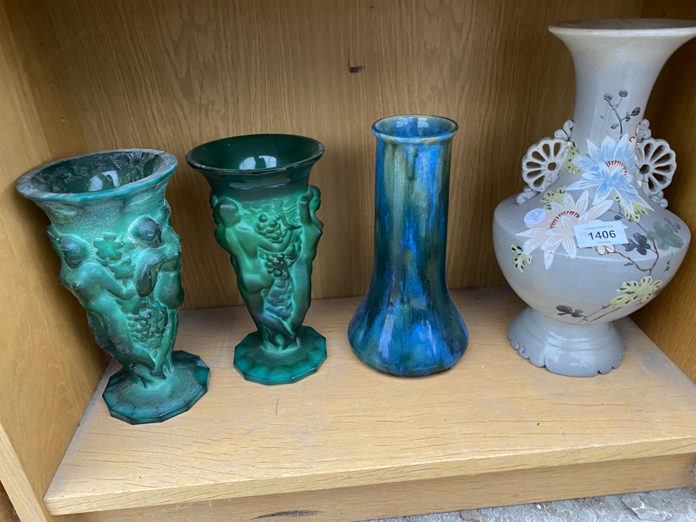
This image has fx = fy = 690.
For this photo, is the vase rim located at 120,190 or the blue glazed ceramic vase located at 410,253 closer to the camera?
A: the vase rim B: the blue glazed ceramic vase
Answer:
A: the vase rim
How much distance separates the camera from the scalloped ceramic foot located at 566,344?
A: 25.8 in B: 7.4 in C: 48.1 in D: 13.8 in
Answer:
A: 25.8 in
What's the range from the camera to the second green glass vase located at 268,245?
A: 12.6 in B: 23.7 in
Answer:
B: 23.7 in
